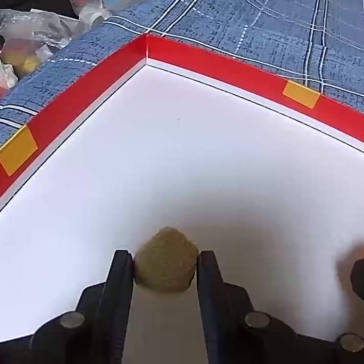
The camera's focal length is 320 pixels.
1. Identify whichever of the rough brown-green round fruit at 167,260 and the red-rimmed tray at 86,118 lies farther from the camera.
the red-rimmed tray
2. Say which is more distant from the camera: pixel 172,341 or pixel 363,122.
pixel 363,122
3. Distance from camera to pixel 277,126: does it exceed 10 centimeters?
yes
4. Pixel 9,253 is how far from the camera in cm?
roughly 13.4 centimeters
5. Figure out the depth difference between pixel 102,136 and the closer pixel 343,255
In cm, please.
roughly 3.4 centimeters
6. Range to pixel 20,317 in cm?
roughly 11.7 centimeters
7. Distance, pixel 20,317 to pixel 343,255 in cm?
roughly 16.0 centimeters
